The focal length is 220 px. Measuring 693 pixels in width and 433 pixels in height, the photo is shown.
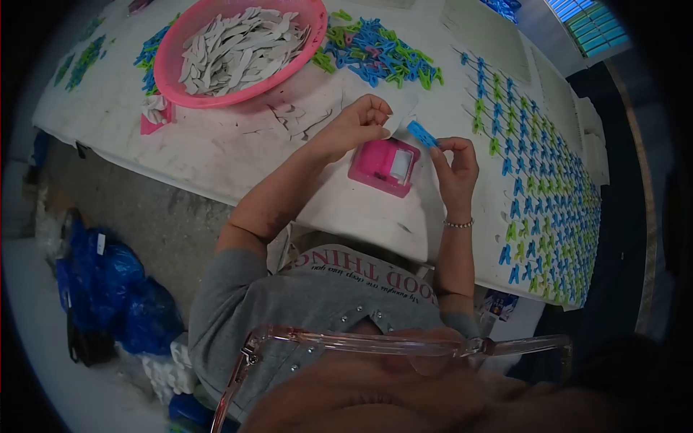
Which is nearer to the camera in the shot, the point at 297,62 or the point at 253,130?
the point at 297,62

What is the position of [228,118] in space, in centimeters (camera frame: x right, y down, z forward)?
(-22.7, -20.8, 36.9)

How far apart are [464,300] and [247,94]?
0.506 metres

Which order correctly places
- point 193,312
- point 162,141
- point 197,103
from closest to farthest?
point 193,312 → point 197,103 → point 162,141

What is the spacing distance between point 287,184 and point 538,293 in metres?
0.784

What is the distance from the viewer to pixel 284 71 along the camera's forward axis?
0.934 ft

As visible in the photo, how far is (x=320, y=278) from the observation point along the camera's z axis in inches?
10.37

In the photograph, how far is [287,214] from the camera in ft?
1.160

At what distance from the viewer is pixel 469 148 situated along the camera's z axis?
10.35 inches

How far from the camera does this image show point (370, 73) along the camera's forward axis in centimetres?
38.9

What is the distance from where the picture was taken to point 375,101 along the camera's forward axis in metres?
0.291

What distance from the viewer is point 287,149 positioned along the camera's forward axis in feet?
1.275

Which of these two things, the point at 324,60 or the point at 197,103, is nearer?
the point at 197,103

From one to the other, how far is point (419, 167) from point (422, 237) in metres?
0.139

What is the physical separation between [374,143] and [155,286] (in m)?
1.668

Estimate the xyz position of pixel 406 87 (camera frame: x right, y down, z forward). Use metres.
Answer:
(0.145, -0.302, 0.418)

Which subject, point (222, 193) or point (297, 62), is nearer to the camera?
point (297, 62)

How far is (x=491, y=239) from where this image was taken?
45.1 cm

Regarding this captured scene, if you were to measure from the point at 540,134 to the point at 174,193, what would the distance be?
5.989ft

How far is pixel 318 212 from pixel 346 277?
0.529ft

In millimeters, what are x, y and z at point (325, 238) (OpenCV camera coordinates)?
(-43, 41, 568)

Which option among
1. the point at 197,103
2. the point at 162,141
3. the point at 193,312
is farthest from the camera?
the point at 162,141

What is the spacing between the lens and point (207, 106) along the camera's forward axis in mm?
266
